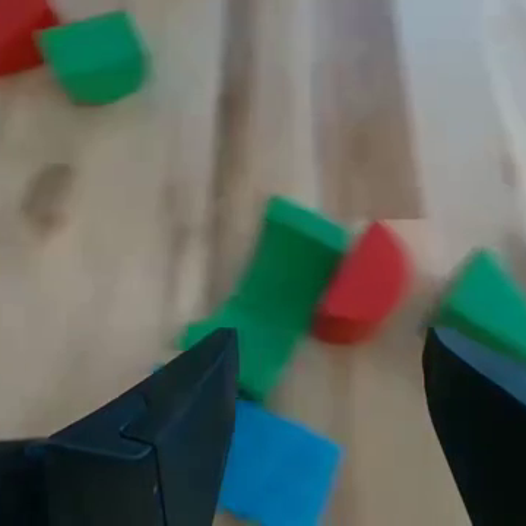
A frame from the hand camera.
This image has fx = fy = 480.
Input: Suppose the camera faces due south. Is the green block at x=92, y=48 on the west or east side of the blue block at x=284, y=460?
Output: East
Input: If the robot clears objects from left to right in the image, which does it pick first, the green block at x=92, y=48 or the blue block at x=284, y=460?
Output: The green block
